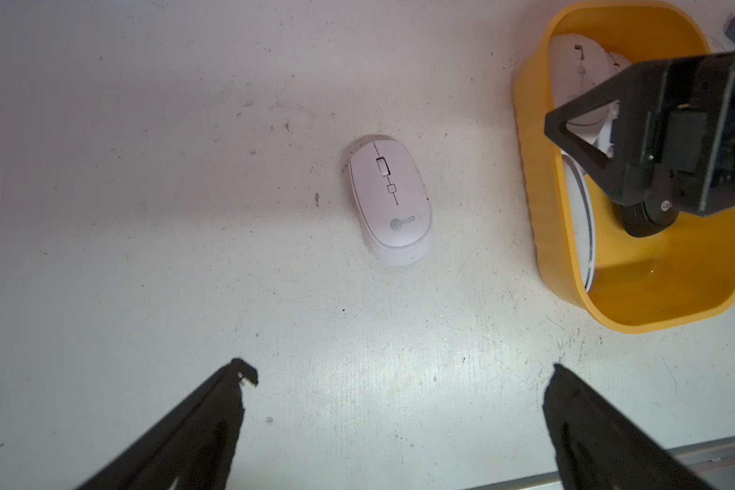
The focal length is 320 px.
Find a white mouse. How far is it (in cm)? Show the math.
Position in the image: (387, 181)
Edge pixels: (376, 140), (408, 263)
Apparent size = sqrt((408 - 376)**2 + (263 - 140)**2) = 127 px
True size ~ 9.9 cm
Depth = focal length * true size / apparent size = 320 * 9.9 / 127 = 24.9 cm
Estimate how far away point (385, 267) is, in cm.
27.3
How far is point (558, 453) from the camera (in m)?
0.09
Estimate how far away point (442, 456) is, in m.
0.27
